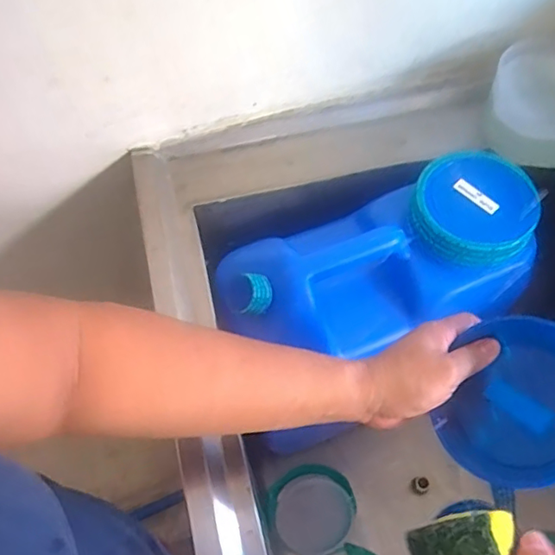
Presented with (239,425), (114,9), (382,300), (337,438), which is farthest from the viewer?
(337,438)

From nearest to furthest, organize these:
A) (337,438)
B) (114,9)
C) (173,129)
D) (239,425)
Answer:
(239,425), (114,9), (173,129), (337,438)

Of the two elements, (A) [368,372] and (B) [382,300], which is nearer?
(A) [368,372]

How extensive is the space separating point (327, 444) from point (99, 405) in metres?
0.57

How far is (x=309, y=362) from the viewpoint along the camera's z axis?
39.7 cm

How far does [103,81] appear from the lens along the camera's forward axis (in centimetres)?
55.3

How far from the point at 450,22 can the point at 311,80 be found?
176mm

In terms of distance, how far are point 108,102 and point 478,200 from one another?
15.01 inches

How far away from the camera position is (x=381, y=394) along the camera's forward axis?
39.7 cm

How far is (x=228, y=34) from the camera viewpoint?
579 millimetres

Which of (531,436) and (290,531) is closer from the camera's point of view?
(531,436)

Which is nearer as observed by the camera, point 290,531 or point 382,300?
point 382,300

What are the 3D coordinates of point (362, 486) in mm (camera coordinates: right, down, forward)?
(131, 324, 841)

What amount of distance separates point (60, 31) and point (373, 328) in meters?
0.40

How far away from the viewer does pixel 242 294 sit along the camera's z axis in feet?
1.68

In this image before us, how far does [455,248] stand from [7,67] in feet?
1.42

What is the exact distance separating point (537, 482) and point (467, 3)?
52.2 centimetres

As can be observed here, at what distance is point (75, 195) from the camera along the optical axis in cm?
65.6

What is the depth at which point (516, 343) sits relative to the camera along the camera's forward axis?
427mm

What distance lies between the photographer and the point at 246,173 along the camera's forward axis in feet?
2.08

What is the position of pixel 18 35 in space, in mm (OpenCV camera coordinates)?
(-214, -200, 478)

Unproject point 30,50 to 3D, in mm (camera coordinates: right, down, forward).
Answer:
(-211, -194, 493)

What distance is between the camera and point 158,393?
0.35 metres
